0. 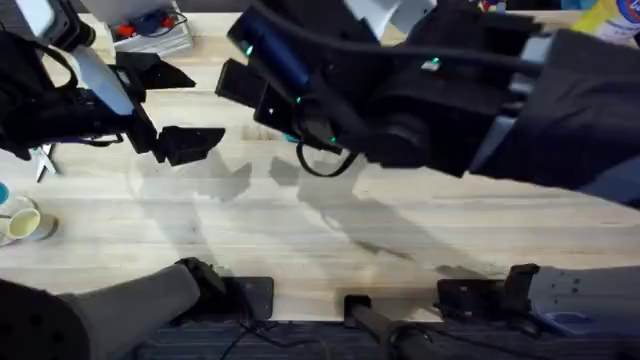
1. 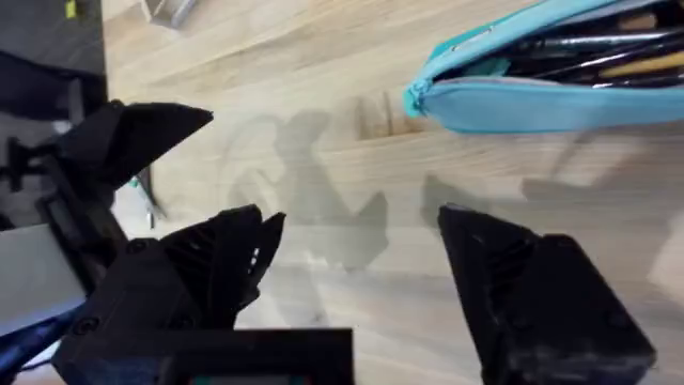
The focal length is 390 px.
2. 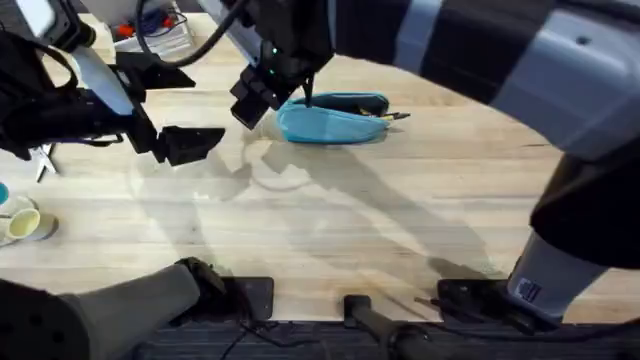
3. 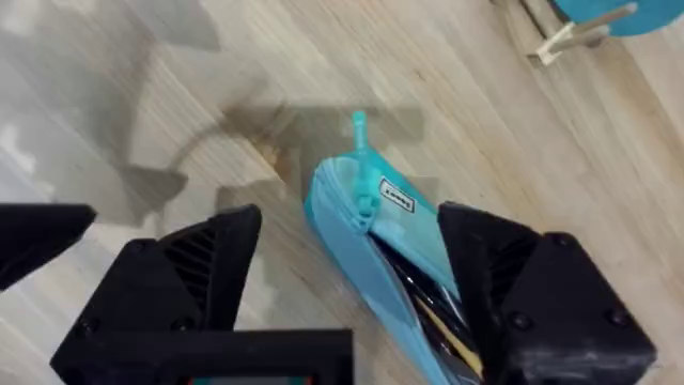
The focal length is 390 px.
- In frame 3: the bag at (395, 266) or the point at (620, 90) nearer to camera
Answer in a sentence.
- The closer one is the bag at (395, 266).
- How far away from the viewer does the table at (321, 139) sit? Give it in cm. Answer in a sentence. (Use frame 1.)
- It's 44 centimetres away.
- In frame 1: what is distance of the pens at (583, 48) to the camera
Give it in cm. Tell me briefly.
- Depth: 26 centimetres.
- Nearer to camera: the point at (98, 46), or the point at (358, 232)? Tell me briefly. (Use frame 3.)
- the point at (358, 232)
